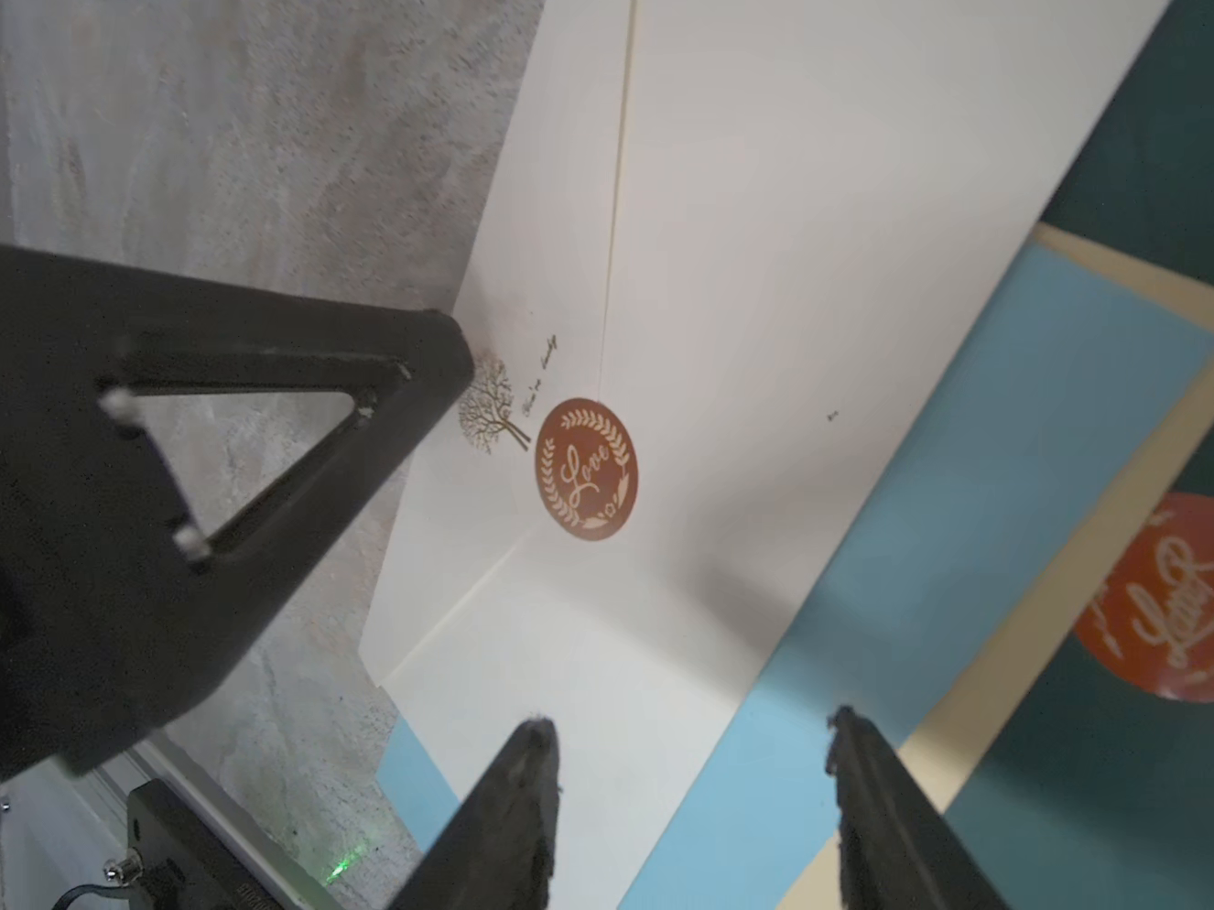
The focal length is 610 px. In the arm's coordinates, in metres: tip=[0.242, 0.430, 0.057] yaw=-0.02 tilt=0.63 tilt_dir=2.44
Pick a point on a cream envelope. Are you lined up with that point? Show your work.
Cream envelope: pixel (829, 65)
Spot straight below the gripper: (790, 634)
Gap right in the image ≈ 0.007 m
Gap up in the image ≈ 0.106 m
Image right, in the arm's axes = (cos(yaw), sin(yaw)) = (cos(-0.02), sin(-0.02)) = (1.000, -0.020)
Image up, in the arm's axes = (-sin(yaw), cos(yaw)) = (0.020, 1.000)
Move = gap right · image right + gap up · image up = 0.007 · (1.000, -0.020) + 0.106 · (0.020, 1.000) = (0.009, 0.106) m
New position = tip + move = (0.242, 0.430) + (0.009, 0.106) = (0.251, 0.536) m
Distance to move = √(0.009² + 0.106²) = 0.106 m
Lined up (within 0.02 m)? 0.106 ≥ 0.02, so no
